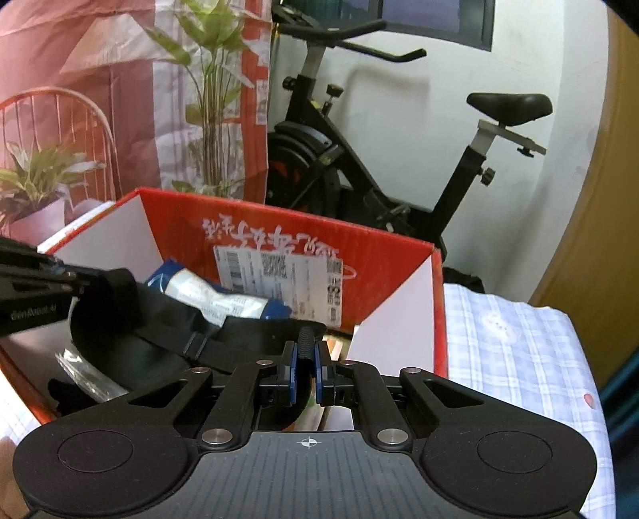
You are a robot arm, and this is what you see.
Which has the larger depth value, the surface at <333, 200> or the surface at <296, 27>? the surface at <333, 200>
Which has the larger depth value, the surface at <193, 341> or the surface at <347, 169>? the surface at <347, 169>
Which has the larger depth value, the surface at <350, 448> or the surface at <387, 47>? the surface at <387, 47>
